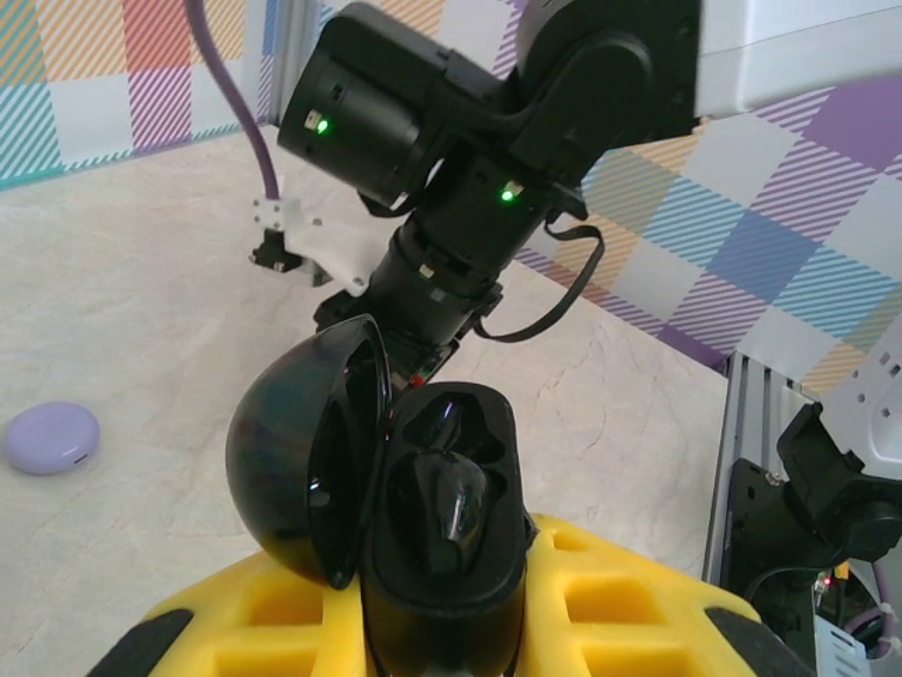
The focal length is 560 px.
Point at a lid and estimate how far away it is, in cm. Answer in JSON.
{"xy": [307, 429], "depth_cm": 6.4}
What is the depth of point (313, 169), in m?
0.738
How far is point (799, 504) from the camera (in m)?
0.409
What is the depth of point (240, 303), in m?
0.504
